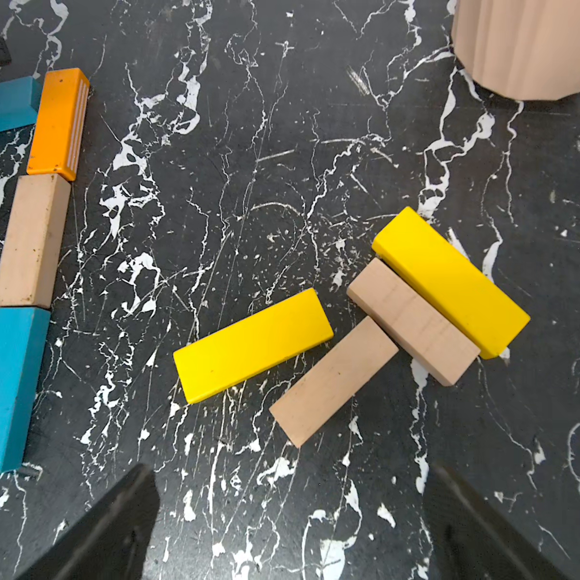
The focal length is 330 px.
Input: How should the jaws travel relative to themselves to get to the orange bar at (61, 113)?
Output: 0.176 metres left, 0.092 metres up and 0.211 metres forward, gripper frame.
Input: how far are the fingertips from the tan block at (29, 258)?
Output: Roughly 0.223 metres.
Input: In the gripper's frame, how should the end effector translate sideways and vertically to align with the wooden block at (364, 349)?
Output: In the tool frame, pointing the fingers straight at the wooden block at (364, 349) calls for a shift of 0.040 metres right and 0.021 metres down.
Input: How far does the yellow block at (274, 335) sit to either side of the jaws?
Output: Looks like 0.012 metres left.
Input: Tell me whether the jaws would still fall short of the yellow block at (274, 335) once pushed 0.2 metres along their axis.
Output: No
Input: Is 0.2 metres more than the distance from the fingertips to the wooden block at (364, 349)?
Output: Yes
